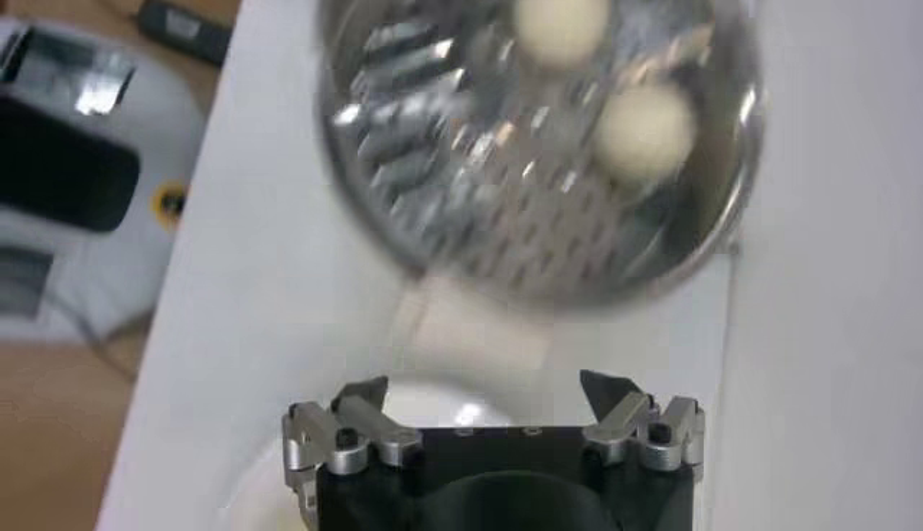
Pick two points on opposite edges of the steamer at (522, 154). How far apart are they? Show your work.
Actual span: about 28.0 cm
Edges: (329, 154), (757, 154)
Span in pixels = 757 - 329 = 428 px
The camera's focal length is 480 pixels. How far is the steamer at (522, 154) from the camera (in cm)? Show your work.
Depth = focal length * actual span / span in pixels = 480 * 28.0 / 428 = 31.4 cm
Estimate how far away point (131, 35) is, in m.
1.08
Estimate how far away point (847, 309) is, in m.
0.45
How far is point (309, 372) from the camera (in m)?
0.43
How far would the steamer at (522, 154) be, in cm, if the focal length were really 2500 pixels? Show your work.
Depth = focal length * actual span / span in pixels = 2500 * 28.0 / 428 = 163.6 cm
